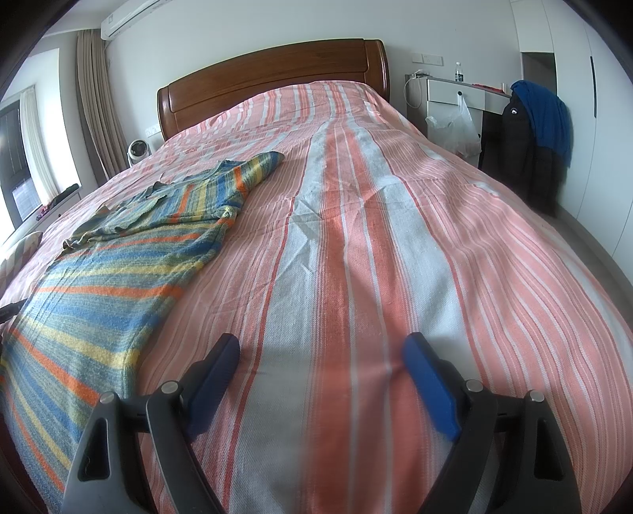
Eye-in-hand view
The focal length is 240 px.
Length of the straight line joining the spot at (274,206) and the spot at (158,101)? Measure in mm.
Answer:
About 2142mm apart.
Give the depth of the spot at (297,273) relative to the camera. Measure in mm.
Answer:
The depth is 143mm.
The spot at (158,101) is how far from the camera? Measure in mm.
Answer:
It's 1298mm away.
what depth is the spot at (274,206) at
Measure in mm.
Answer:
The camera is 217mm from the spot at (274,206).
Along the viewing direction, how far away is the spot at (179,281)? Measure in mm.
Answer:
Approximately 141mm.
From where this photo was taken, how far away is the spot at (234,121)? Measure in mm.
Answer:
Around 1185mm.
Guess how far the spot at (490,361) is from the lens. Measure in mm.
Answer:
Somewhere near 80mm.
